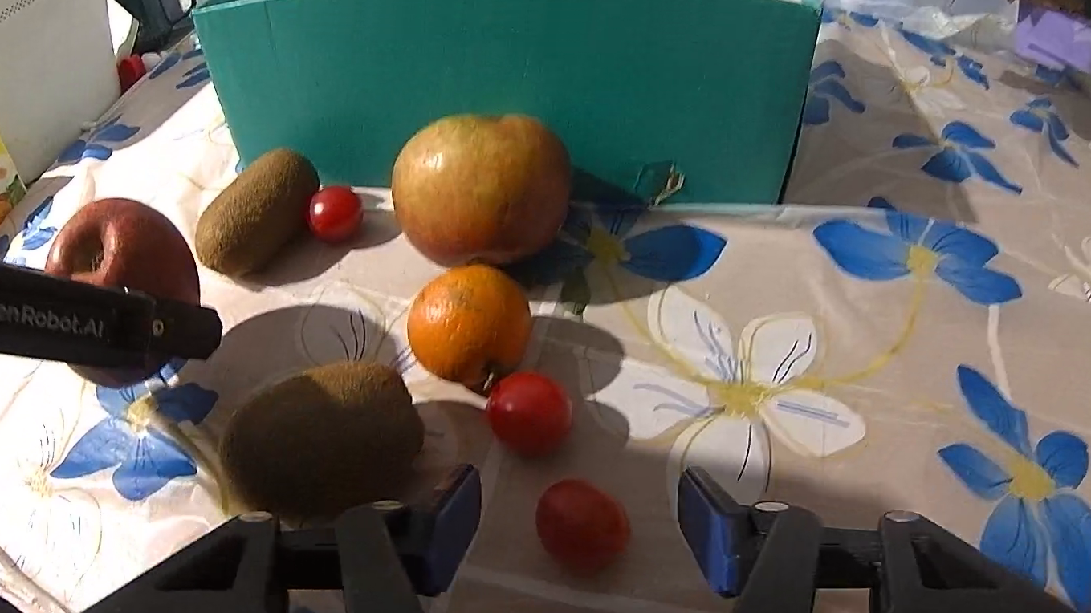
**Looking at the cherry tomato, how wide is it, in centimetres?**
2.9 cm

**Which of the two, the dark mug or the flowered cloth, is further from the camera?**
the dark mug

